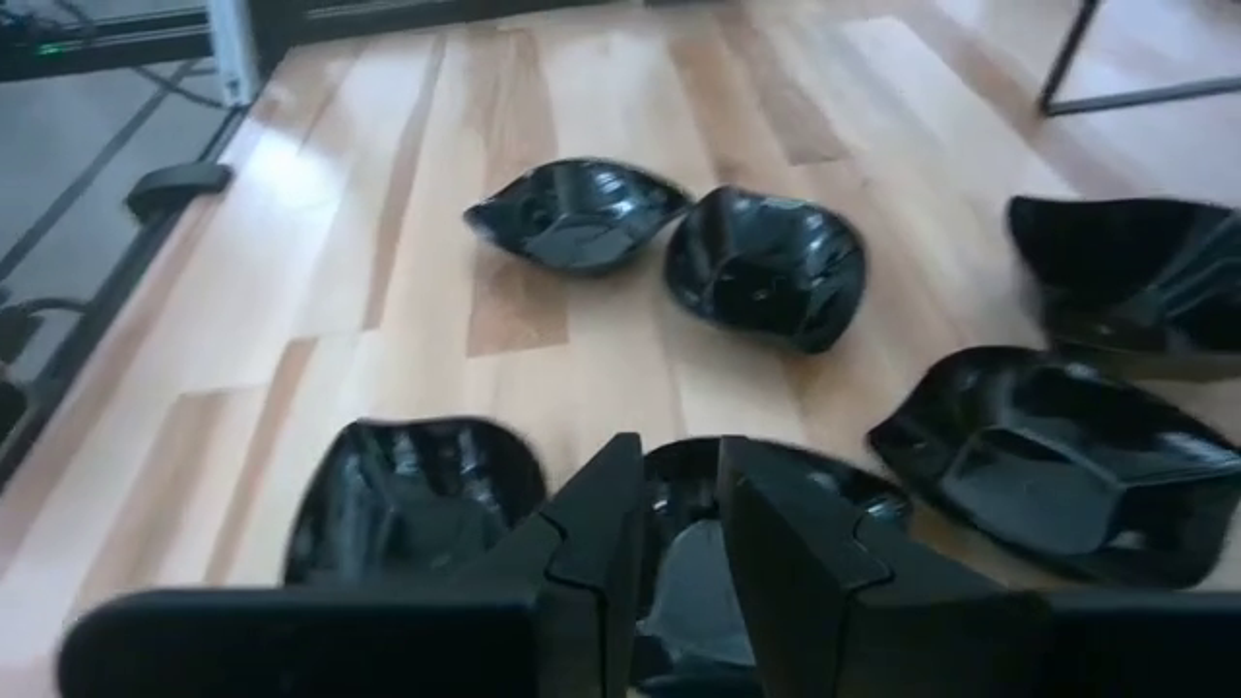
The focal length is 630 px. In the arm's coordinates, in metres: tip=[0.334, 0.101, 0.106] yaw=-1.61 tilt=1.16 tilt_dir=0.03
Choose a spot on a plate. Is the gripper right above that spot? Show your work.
Plate: at (695, 586)
Going straight down, the gripper lands at: (715, 653)
Offset right in the image ≈ -0.005 m
Offset up in the image ≈ 0.019 m
Image right, in the arm's axes = (cos(yaw), sin(yaw)) = (cos(-1.61), sin(-1.61)) = (-0.039, -0.999)
Image up, in the arm's axes = (-sin(yaw), cos(yaw)) = (0.999, -0.039)
Move = offset right × image right + offset up × image up = -0.005 × (-0.039, -0.999) + 0.019 × (0.999, -0.039) = (0.019, 0.004) m
Goal = tip + move = (0.334, 0.101) + (0.019, 0.004) = (0.353, 0.105) m
Length of the move = √(0.019² + 0.004²) = 0.019 m
Lined up (within 0.02 m)? 0.019 < 0.02, so yes
